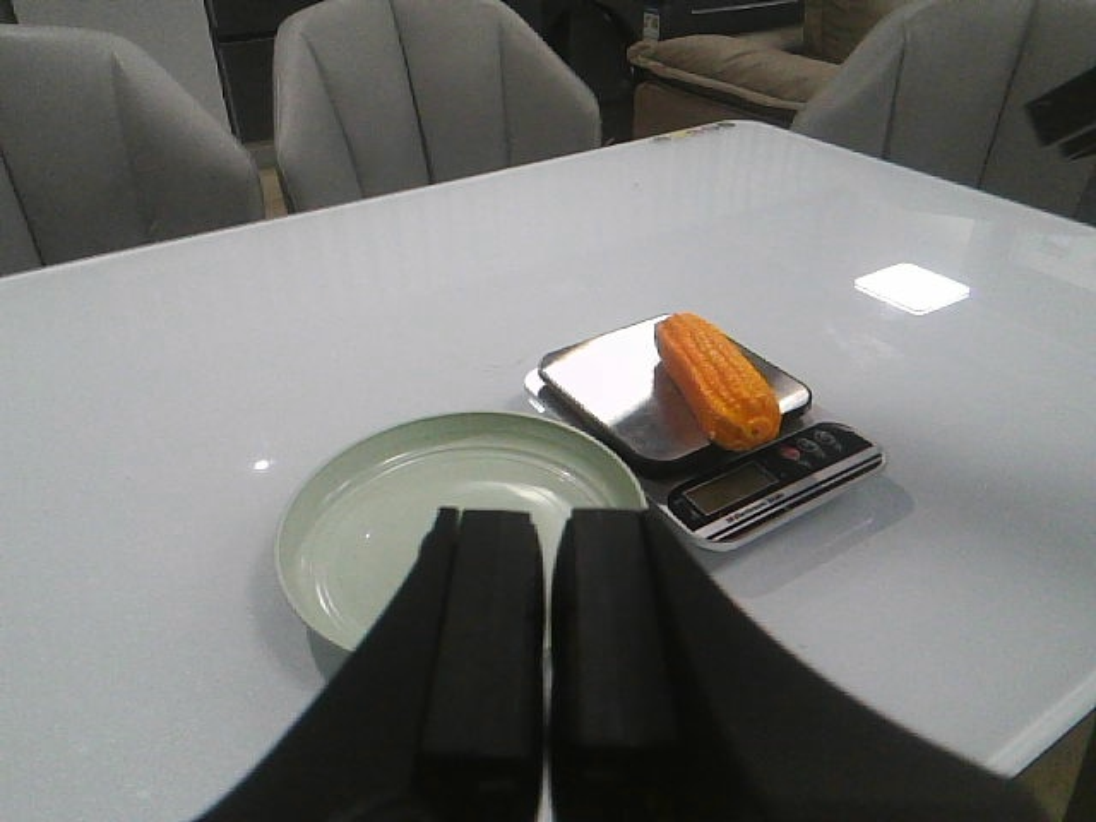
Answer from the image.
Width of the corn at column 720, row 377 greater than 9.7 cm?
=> Nope
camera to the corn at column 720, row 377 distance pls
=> About 18.8 in
